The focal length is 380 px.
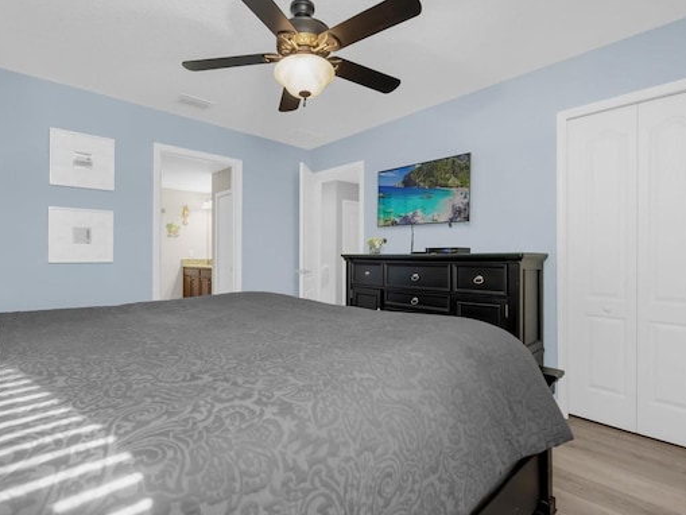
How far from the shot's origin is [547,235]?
117 inches

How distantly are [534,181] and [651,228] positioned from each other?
817 mm

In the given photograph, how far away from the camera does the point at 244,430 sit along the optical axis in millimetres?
640

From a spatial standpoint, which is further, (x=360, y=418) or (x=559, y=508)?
(x=559, y=508)

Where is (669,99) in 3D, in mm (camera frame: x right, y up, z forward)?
(2038, 990, 2487)

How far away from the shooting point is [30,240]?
303 cm

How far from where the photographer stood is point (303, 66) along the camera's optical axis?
191 cm

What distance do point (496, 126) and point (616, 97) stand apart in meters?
0.82

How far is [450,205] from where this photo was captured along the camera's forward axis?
138 inches

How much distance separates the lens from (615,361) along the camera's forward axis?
267 cm

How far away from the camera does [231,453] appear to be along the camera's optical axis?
1.95ft

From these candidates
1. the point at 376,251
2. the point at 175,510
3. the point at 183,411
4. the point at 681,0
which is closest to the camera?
the point at 175,510

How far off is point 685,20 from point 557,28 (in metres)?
0.72

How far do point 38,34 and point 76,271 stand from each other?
5.96 ft

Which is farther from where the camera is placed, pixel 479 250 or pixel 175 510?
pixel 479 250

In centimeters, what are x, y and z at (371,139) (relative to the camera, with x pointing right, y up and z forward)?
(31, 131, 429)

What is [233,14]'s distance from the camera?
2.30 metres

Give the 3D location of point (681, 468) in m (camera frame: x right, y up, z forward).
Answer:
(1.83, -1.15, 2.13)

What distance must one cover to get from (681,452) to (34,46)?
16.2 ft

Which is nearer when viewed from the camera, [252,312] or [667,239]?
[252,312]

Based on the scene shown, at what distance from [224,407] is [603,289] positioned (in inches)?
113

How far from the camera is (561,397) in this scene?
113 inches

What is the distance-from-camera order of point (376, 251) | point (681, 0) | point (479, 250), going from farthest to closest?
point (376, 251), point (479, 250), point (681, 0)
